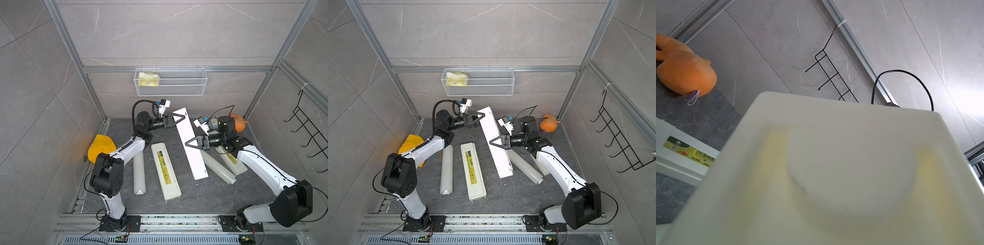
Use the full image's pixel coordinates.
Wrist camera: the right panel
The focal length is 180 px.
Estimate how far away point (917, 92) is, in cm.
69.3
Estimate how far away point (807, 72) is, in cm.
67.5
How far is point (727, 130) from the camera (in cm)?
55.0
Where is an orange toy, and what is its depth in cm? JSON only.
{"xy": [681, 72], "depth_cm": 44.5}
